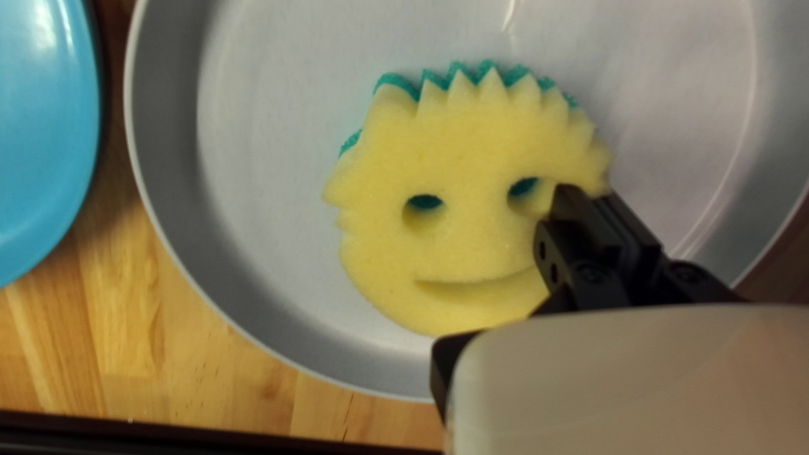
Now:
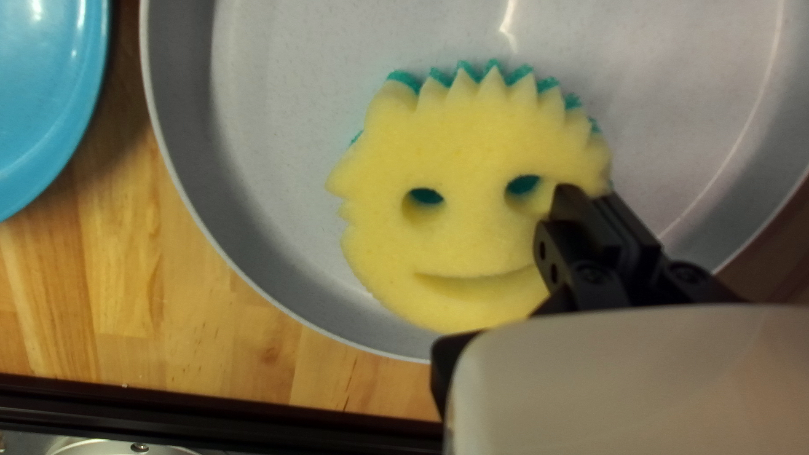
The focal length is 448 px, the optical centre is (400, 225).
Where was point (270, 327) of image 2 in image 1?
[268, 366]
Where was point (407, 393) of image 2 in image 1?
[404, 425]
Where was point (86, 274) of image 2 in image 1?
[89, 321]
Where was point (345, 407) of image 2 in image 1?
[344, 437]
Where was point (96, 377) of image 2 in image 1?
[103, 412]
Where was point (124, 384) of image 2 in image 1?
[130, 419]
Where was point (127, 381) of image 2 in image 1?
[132, 415]
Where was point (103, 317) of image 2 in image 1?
[107, 360]
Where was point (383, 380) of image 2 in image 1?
[379, 412]
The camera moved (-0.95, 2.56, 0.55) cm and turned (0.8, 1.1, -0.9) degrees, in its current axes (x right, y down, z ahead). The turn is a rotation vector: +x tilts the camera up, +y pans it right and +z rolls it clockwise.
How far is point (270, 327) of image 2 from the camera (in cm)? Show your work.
Match in image 1: (268, 366)
Lens distortion: small
With the camera's turn undone = (268, 366) rotated by (-0.8, -1.1, 0.9) degrees = (256, 372)
Disparity in y = 372 - 327 = 45 px
Pixels from centre = 372 - 225 = 147 px
Depth = (focal length * move down - pixels from centre * move ahead) / disparity = (448 * 2.56 - 147 * 0.55) / 45 = (1146.88 - 80.85) / 45 = 1066.03 / 45 = 23.7 cm
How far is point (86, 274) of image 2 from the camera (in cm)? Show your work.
Match in image 1: (89, 321)
Lens distortion: small
With the camera's turn undone = (89, 321) rotated by (-0.8, -1.1, 0.9) degrees = (74, 324)
Disparity in y = 324 - 274 = 50 px
Pixels from centre = 324 - 225 = 99 px
Depth = (focal length * move down - pixels from centre * move ahead) / disparity = (448 * 2.56 - 99 * 0.55) / 50 = (1146.88 - 54.45) / 50 = 1092.43 / 50 = 21.8 cm
